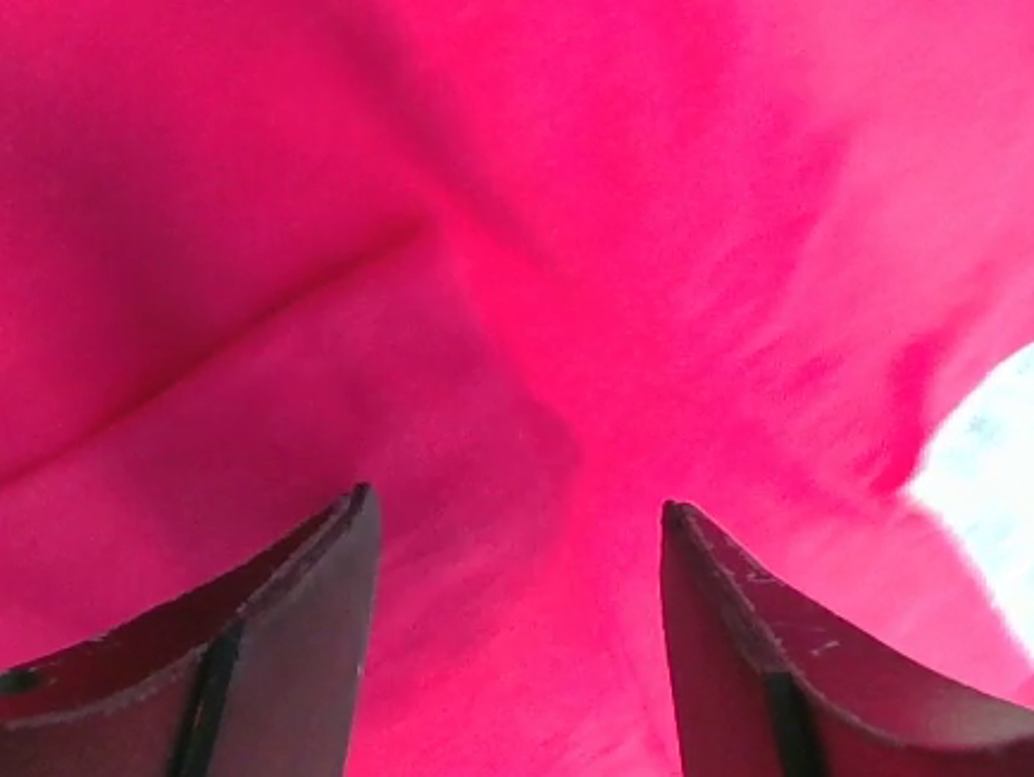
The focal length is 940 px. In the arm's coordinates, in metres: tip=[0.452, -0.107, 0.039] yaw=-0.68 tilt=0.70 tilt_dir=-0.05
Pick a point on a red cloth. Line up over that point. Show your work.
Red cloth: pixel (534, 179)
Going straight down, the gripper lands at: (458, 463)
Error right in the image: about 0.016 m
Error up in the image: about 0.048 m
Image right, in the arm's axes = (cos(yaw), sin(yaw)) = (cos(-0.68), sin(-0.68)) = (0.778, -0.629)
Image up, in the arm's axes = (-sin(yaw), cos(yaw)) = (0.629, 0.778)
Move = error right * image right + error up * image up = 0.016 * (0.778, -0.629) + 0.048 * (0.629, 0.778) = (0.043, 0.027) m
Goal = tip + move = (0.452, -0.107) + (0.043, 0.027) = (0.495, -0.080) m
Distance to move = sqrt(0.043^2 + 0.027^2) = 0.051 m
Lined up already (within 0.02 m)? 0.051 >= 0.02, so no
